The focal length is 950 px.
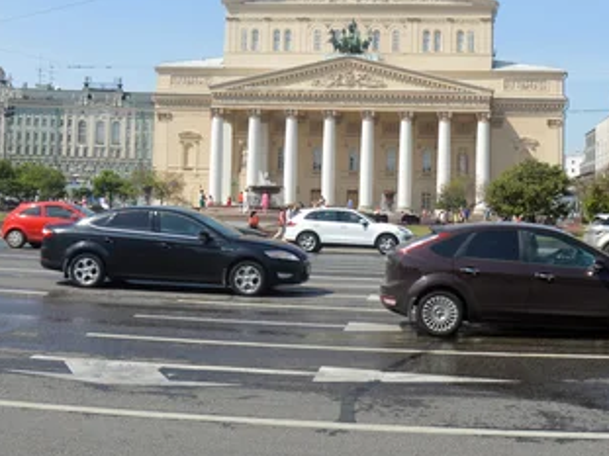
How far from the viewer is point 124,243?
16296mm

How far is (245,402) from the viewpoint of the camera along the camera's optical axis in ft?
26.7

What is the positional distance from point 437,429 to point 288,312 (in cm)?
718

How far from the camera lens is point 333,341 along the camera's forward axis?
37.6 ft

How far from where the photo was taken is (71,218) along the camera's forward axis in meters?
32.0

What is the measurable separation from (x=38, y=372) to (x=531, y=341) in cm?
571

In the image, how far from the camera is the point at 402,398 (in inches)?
328

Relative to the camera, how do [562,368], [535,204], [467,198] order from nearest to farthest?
[562,368], [535,204], [467,198]

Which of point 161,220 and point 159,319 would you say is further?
point 161,220

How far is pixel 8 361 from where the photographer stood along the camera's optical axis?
9.87 m

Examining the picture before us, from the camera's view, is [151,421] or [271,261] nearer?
[151,421]

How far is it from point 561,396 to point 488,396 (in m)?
0.65

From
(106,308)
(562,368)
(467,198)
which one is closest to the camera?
(562,368)

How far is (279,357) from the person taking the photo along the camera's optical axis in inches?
406

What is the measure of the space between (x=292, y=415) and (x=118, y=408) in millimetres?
1423

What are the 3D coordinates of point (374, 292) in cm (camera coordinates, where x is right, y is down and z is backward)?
(130, 118, -1745)

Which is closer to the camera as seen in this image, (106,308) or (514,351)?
(514,351)

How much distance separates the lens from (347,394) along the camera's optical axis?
8.45 meters

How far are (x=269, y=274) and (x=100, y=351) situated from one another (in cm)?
579

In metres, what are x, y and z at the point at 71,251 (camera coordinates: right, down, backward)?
(-3.94, 0.39, -16.54)

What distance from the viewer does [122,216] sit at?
16770 millimetres

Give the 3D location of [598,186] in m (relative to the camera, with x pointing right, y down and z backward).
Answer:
(19.20, -2.66, -60.96)

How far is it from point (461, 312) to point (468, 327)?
1.13 metres
